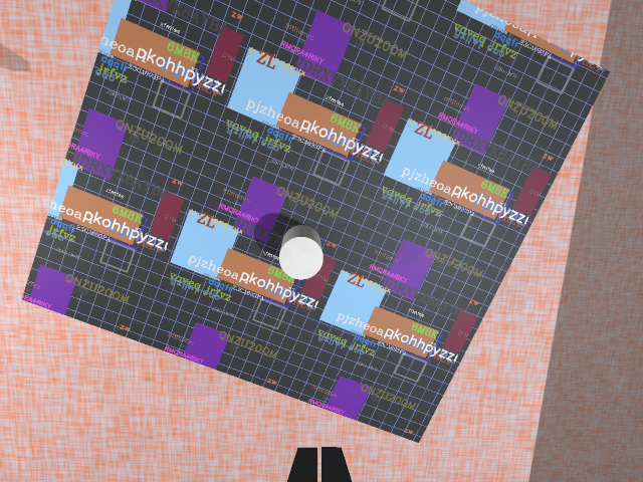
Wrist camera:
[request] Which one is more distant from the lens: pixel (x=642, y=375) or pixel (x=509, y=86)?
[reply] Pixel (x=642, y=375)
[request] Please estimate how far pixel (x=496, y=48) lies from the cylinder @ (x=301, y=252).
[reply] 25.0 cm
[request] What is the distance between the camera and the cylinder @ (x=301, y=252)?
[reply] 37.9 cm
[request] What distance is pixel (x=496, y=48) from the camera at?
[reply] 40.5 cm
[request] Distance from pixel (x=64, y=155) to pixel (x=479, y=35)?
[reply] 38.5 cm
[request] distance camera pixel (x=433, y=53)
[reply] 40.4 cm
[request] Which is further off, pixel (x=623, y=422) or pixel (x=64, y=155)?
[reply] Pixel (x=623, y=422)
